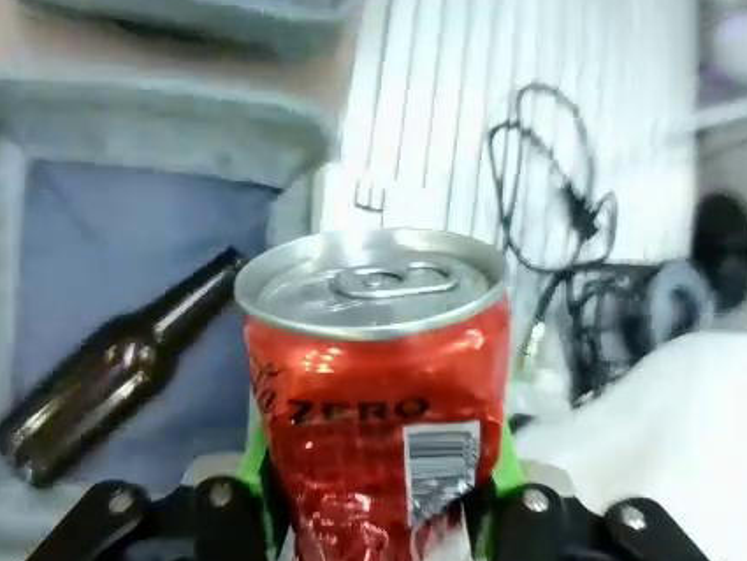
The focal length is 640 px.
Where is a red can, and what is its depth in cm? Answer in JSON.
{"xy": [375, 329], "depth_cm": 10.1}
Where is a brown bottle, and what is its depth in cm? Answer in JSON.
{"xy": [116, 371], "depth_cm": 35.3}
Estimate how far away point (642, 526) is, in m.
0.094
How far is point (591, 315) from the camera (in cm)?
48.3
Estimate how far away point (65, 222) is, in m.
0.386
